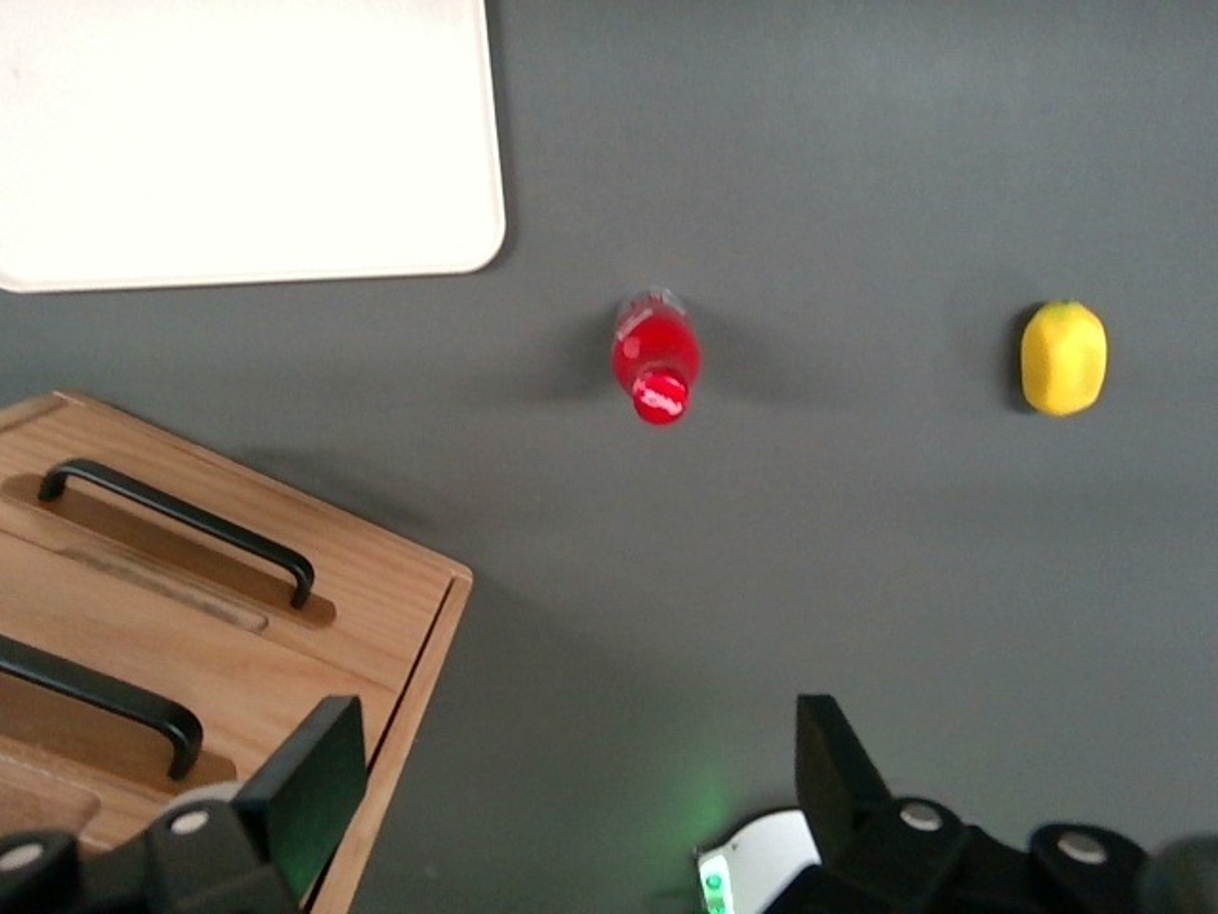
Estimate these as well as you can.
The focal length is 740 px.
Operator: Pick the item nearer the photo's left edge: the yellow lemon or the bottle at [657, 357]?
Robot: the bottle
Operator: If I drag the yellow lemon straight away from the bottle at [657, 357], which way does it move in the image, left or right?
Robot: right
